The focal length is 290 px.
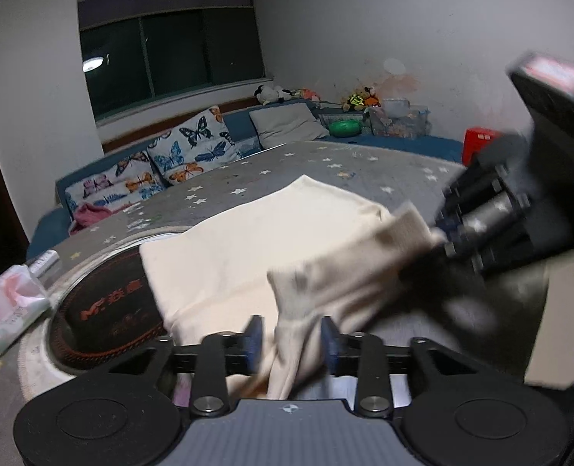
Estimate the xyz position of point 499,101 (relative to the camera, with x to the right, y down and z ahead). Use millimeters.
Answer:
(1478, -965, 1427)

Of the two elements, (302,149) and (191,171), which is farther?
(191,171)

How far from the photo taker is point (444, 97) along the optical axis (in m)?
1.759

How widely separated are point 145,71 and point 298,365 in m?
2.984

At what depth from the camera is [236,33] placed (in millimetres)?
2637

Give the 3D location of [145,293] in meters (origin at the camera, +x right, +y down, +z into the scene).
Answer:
(-0.159, 0.065, 0.287)

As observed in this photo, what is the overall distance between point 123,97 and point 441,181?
109.41 inches

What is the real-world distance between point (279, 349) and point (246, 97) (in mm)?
2878

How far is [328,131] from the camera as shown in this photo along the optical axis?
7.683 ft

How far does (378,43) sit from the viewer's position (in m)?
1.918

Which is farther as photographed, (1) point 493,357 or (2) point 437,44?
(2) point 437,44

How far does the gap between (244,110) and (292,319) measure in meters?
2.310

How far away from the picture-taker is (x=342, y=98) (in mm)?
2487

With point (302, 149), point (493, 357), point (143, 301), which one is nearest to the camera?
point (493, 357)

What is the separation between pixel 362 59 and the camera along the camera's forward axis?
211.3 cm

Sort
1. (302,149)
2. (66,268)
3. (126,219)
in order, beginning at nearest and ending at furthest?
(66,268)
(126,219)
(302,149)

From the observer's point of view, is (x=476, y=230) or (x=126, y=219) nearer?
(x=476, y=230)

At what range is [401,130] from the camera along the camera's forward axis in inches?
76.59

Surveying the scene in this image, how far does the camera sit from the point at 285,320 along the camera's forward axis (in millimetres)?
158

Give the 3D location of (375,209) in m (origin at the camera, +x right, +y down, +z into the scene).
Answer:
(0.109, -0.031, 0.341)

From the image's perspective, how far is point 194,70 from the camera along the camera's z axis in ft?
8.285

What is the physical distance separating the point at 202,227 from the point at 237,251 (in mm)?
97

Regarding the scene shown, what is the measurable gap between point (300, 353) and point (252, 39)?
11.709ft
